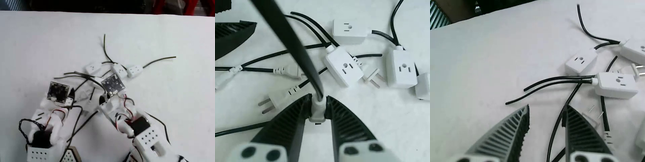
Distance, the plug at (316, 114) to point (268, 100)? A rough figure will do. 9cm.
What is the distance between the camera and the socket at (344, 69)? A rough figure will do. 20cm.
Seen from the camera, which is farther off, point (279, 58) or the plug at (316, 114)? Point (279, 58).
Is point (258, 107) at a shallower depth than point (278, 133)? No.
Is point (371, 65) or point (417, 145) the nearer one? Point (417, 145).
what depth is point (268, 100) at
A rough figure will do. 20cm.
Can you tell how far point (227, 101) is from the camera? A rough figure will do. 20cm.
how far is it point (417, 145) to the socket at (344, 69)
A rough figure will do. 13cm.
